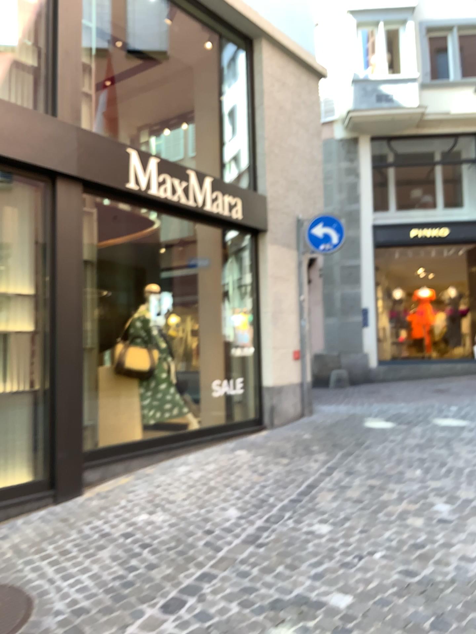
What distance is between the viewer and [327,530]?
3439mm

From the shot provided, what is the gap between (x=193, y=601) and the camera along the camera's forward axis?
272cm

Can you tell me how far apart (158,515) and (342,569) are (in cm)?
150

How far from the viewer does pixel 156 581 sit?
2949 millimetres

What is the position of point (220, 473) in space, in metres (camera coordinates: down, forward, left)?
(1.41, 4.80, 0.16)

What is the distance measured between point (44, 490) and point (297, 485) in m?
2.06

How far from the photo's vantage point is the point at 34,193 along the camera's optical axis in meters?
4.41

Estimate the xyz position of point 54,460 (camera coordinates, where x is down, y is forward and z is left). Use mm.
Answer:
(1193, 4398, 1511)

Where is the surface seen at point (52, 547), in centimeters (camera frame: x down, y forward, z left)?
(150, 346, 120)

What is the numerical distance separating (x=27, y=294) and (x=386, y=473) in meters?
3.29

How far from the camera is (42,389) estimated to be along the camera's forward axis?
14.2 ft

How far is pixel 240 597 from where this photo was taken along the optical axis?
2.72 metres

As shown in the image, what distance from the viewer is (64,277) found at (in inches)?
177

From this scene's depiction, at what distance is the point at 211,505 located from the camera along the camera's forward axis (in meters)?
4.03

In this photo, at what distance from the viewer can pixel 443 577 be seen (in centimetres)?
270
